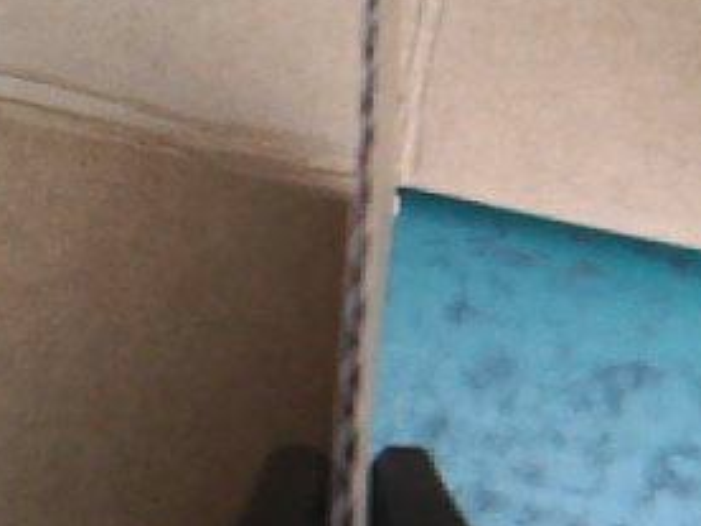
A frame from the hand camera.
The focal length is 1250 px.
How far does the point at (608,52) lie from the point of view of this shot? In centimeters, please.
From the viewpoint of this photo, the point at (608,52) is 19.5 centimeters away.
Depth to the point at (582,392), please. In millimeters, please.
The estimated depth of the point at (582,392) from the camera is 189 millimeters.
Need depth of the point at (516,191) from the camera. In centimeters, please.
The point at (516,191) has a depth from the camera of 18.9 centimeters.
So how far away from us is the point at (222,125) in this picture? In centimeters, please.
Along the camera's viewing axis, the point at (222,125) is 18.2 centimeters out.
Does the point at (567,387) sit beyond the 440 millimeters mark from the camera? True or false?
false
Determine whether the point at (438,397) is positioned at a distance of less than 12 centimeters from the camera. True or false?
false
